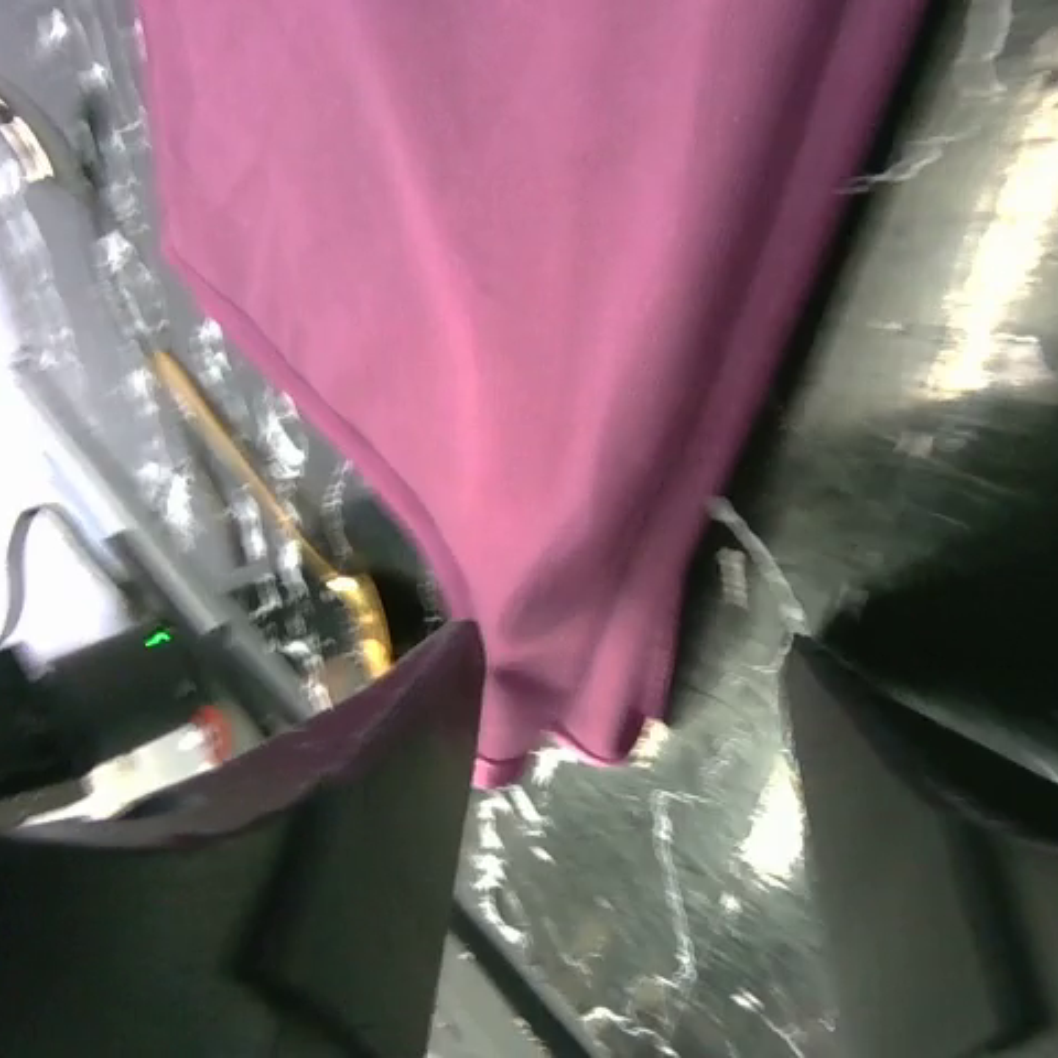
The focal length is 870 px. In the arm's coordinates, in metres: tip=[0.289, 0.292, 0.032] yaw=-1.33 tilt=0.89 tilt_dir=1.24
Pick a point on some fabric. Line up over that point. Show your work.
Fabric: pixel (512, 236)
Spot straight below the gripper: (717, 603)
Gap right in the image ~ -0.044 m
Gap up in the image ~ 0.063 m
Image right, in the arm's axes = (cos(yaw), sin(yaw)) = (cos(-1.33), sin(-1.33)) = (0.238, -0.971)
Image up, in the arm's axes = (-sin(yaw), cos(yaw)) = (0.971, 0.238)
Move = gap right * image right + gap up * image up = -0.044 * (0.238, -0.971) + 0.063 * (0.971, 0.238) = (0.051, 0.058) m
New position = tip + move = (0.289, 0.292) + (0.051, 0.058) = (0.340, 0.350) m
Distance to move = sqrt(0.051**2 + 0.058**2) = 0.077 m
Lined up before moving (within 0.02 m)? 0.077 >= 0.02, so no
